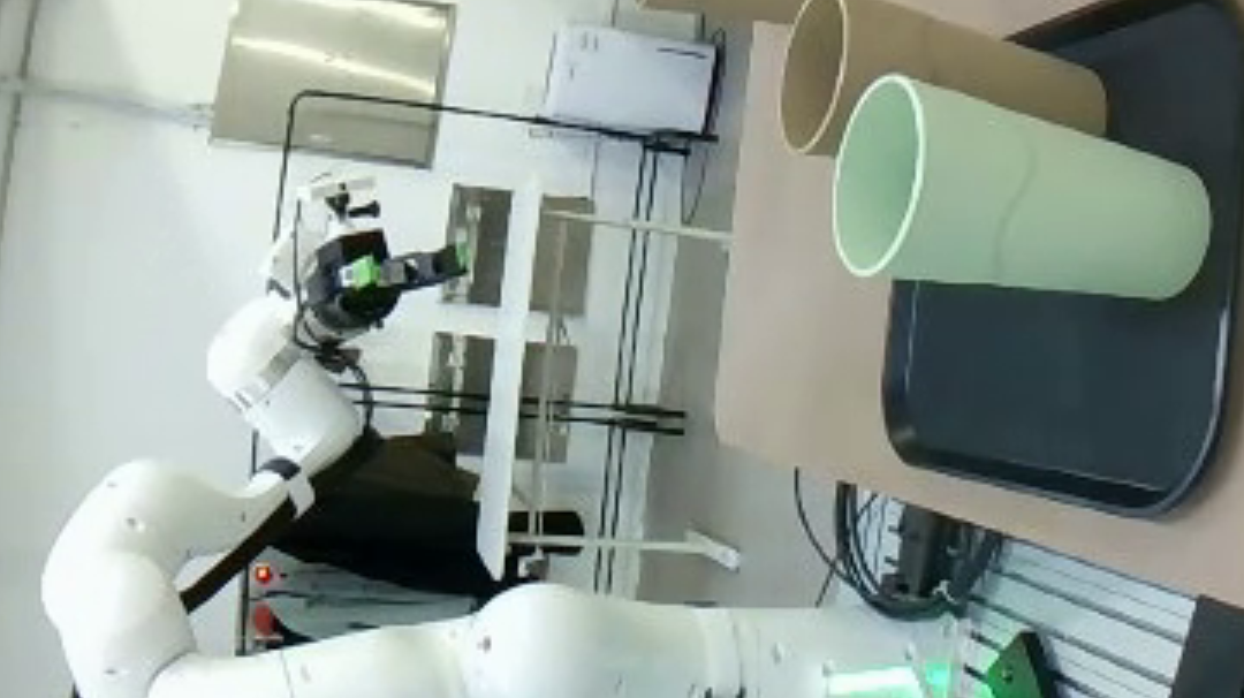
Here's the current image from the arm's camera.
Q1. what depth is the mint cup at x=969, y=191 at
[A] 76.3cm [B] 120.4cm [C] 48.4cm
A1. C

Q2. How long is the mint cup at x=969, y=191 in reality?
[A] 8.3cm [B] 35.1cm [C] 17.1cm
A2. C

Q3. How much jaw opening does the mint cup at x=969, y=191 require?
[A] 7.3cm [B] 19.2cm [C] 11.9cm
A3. A

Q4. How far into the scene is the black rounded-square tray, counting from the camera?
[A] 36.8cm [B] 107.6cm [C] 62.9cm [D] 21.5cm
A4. C

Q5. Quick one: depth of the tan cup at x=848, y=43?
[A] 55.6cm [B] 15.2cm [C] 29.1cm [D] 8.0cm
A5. A

